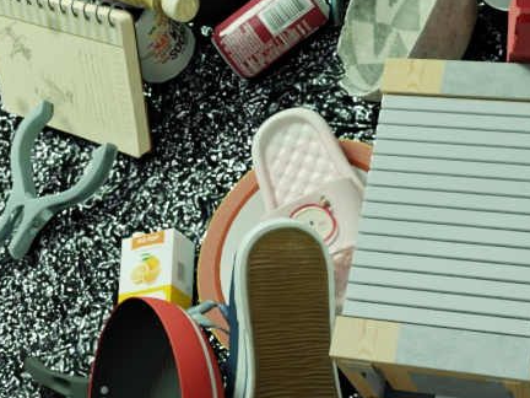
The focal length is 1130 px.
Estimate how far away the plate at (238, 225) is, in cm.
103.1
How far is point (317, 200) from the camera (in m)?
0.975
